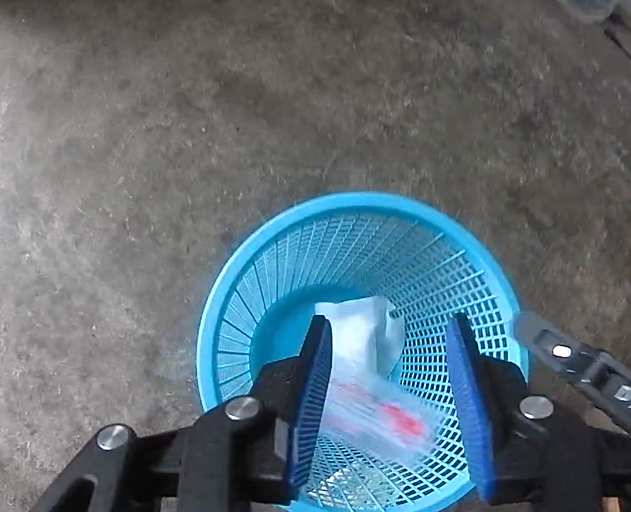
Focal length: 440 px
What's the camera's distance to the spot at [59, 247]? It's roughly 49.0 cm from the lens.
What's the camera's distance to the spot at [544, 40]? It's roughly 72.2 cm from the lens.
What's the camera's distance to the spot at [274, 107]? It's roughly 57.9 cm from the lens.
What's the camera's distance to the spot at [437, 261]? It's roughly 37.6 cm from the lens.
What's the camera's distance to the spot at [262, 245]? It's roughly 31.3 cm from the lens.
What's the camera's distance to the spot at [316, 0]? It's roughly 63.6 cm from the lens.
